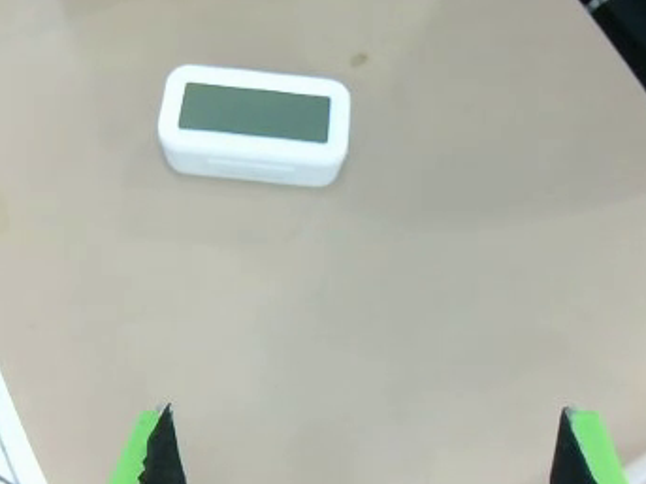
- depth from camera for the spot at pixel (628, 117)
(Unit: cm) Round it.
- 57 centimeters.
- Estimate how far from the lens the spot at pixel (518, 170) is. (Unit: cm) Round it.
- 54 centimeters.
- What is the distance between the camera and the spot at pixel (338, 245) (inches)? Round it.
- 20 inches.
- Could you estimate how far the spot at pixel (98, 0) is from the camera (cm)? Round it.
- 56 centimeters.
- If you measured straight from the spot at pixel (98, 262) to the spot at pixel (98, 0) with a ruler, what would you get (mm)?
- 242 millimeters.
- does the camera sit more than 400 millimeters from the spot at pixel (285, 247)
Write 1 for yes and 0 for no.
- 1
